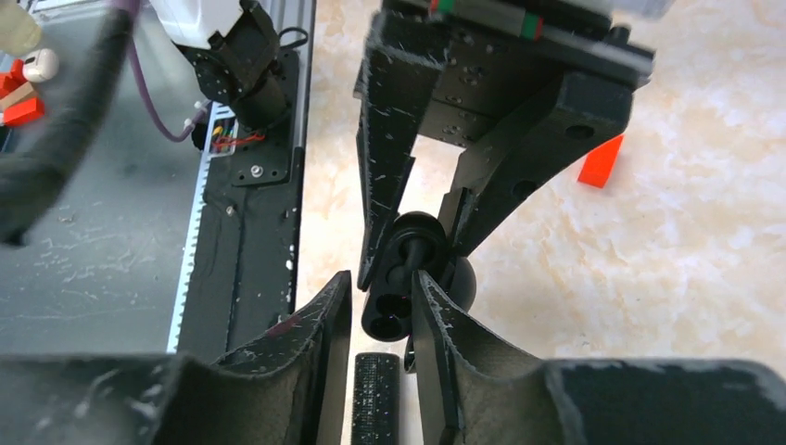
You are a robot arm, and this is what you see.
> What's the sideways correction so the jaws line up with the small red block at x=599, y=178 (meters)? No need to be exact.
right 0.20 meters
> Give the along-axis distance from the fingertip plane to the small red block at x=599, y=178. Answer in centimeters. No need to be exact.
20 centimeters
